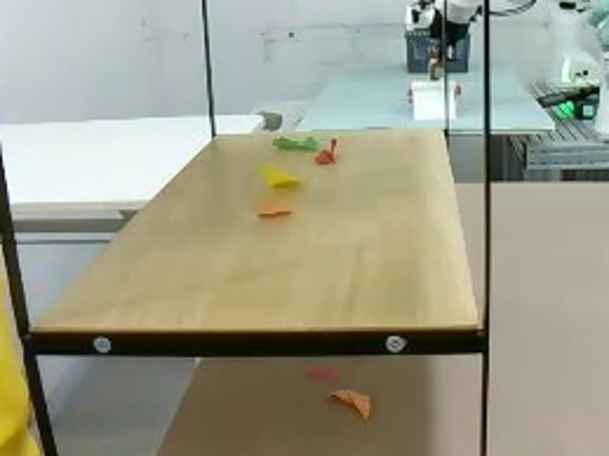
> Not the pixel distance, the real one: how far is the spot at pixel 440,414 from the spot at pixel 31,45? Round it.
2.0 meters
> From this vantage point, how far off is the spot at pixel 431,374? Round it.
0.6 meters
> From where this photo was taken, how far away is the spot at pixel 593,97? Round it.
2.3 meters
